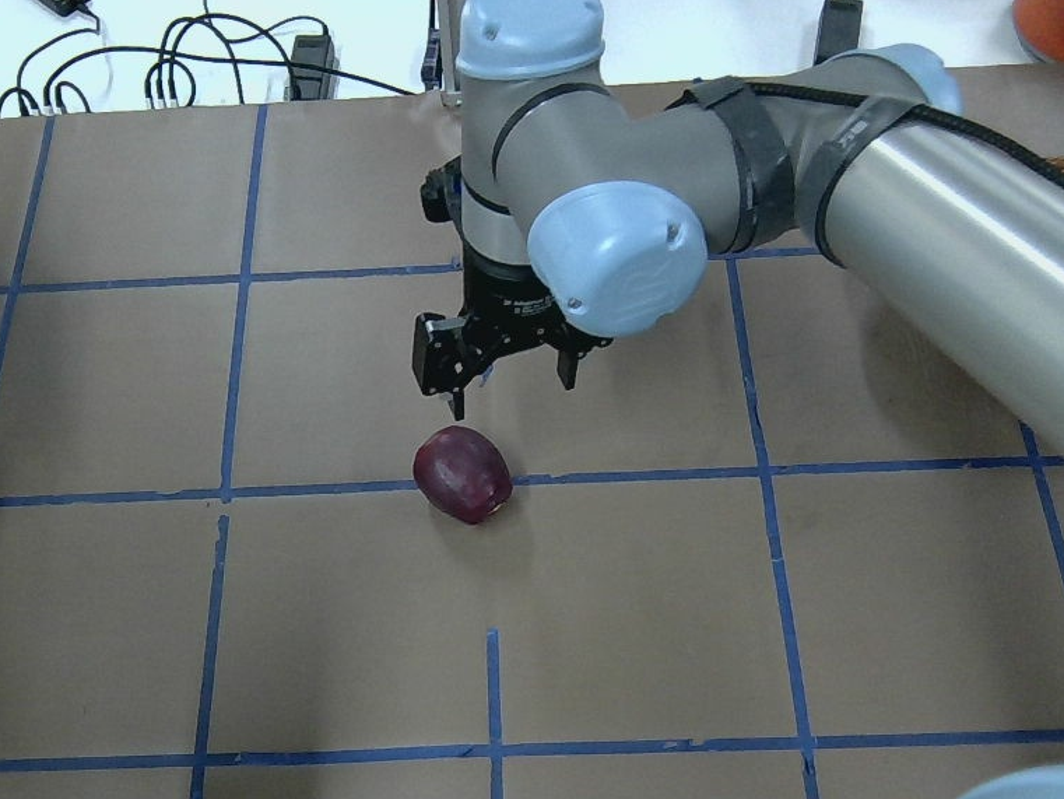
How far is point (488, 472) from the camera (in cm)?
82.5
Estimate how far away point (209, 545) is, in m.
0.873
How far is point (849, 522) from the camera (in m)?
0.853
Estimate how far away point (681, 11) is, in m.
1.221
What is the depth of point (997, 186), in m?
0.390
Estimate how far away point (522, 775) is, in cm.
77.4
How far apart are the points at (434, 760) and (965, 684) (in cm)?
43.5
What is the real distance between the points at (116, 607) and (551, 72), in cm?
59.4
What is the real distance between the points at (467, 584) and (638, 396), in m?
0.242
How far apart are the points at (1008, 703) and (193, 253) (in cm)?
85.7
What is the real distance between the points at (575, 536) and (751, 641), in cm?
17.2
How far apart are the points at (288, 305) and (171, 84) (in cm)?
40.4
